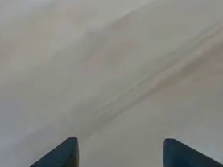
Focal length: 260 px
How far would I have to move to get from the spot at pixel (190,87) to the spot at pixel (183,133) in a straight line in mm?
~38 mm.
How far would I have to move to get from the spot at pixel (37,103) to the spot at pixel (112,43) in a straight line in mm?
~78 mm.
How far would I have to move to get from the spot at pixel (12,139) to the spot at pixel (96,140) in a straight line in mm?
~61 mm.
Estimate depth: the spot at pixel (96,140). Measure in mm.
~187 mm.
Give me the range from the camera to the spot at pixel (37,103). Measure in mm.
~193 mm.
How far into the scene is the spot at pixel (150,58), counting from the camera in mm?
~217 mm.
How much distance separates the camera from the spot at pixel (12,139) in mm?
~181 mm.
